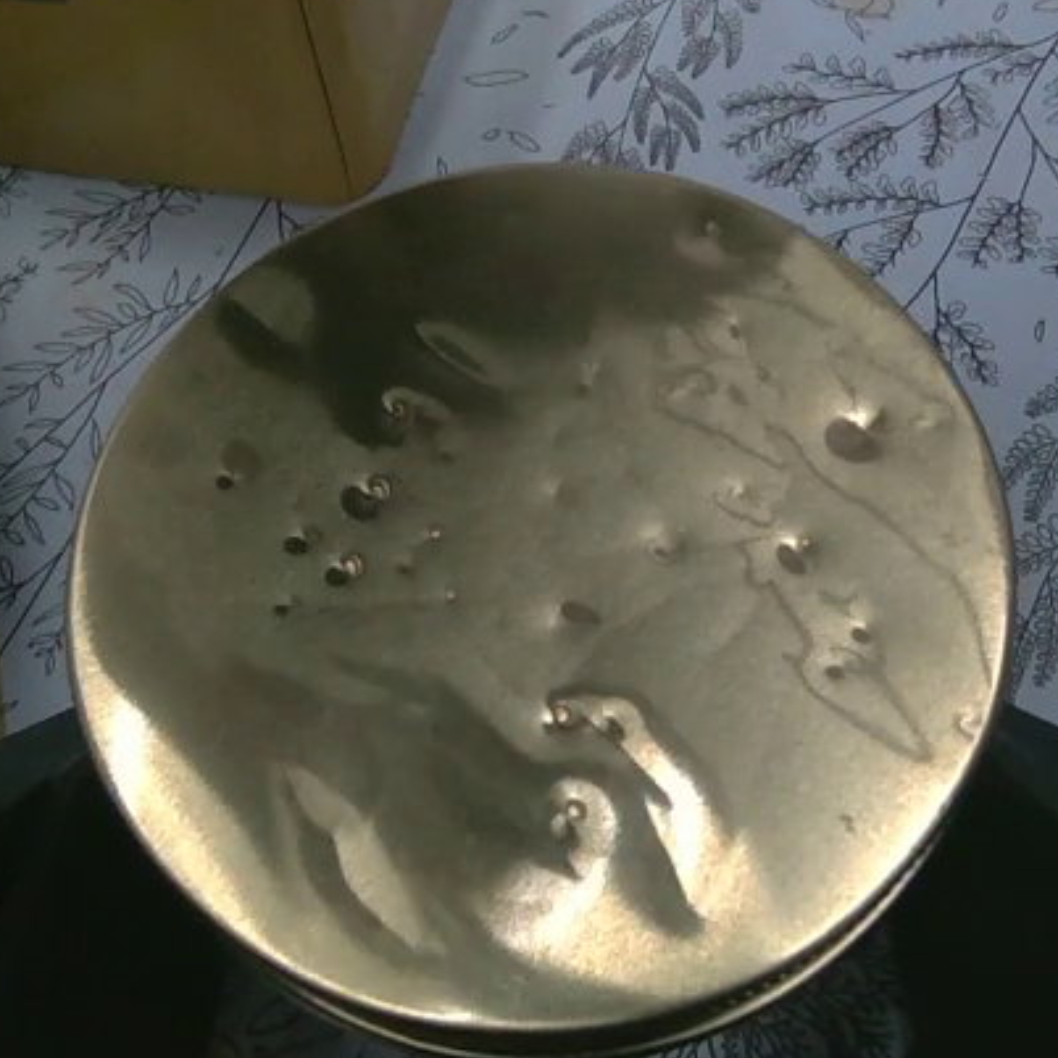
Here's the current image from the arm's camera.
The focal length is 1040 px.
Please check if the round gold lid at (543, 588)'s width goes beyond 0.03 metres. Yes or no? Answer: yes
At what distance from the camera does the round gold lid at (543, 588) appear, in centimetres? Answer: 8.6 centimetres
